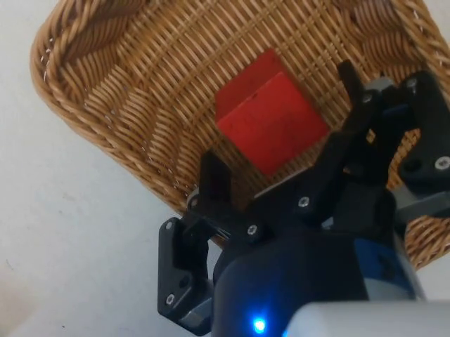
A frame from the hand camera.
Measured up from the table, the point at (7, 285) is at 0.0 cm.
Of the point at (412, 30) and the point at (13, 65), the point at (412, 30) is higher.
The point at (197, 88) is 1.5 cm above the table.
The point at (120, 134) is 6.0 cm above the table.
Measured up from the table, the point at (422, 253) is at 6.2 cm.
